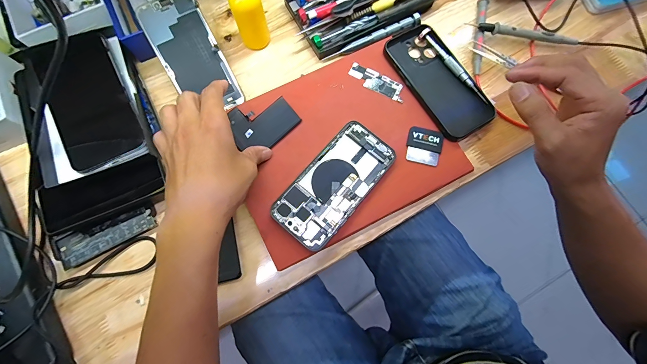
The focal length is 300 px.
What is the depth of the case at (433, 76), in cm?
35.6
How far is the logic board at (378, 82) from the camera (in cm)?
36.0
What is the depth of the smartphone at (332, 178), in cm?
32.5
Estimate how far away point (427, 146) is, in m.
0.339
